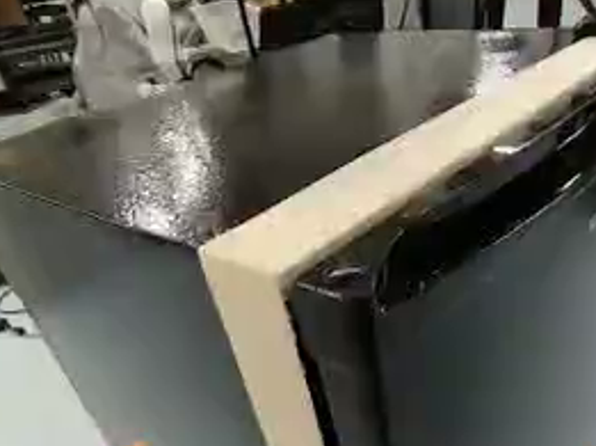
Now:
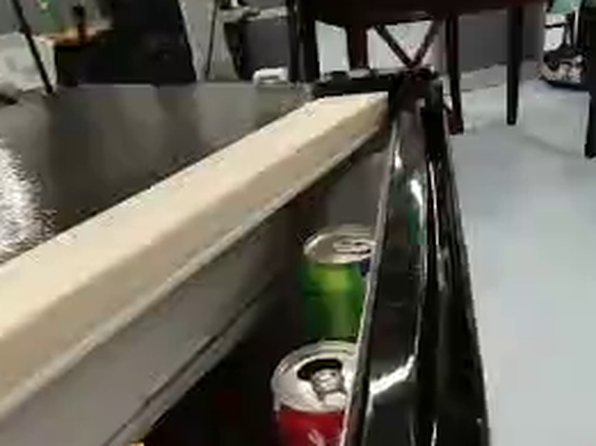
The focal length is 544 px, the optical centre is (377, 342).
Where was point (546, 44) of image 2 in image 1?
out of view
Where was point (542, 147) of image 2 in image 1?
out of view
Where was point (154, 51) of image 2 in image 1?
[341, 18]
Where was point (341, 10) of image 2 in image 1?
out of view
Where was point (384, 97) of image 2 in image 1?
out of view
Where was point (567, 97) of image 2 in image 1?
out of view
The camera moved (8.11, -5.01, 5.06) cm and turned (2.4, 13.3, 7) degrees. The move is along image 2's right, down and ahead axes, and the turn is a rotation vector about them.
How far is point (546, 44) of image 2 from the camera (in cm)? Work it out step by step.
Same point in image 1: out of view, so can't triangulate
Depth by eye ≈ 409.5 cm
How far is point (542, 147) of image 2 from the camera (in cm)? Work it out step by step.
Same point in image 1: out of view, so can't triangulate
Depth by eye ≈ 278.3 cm
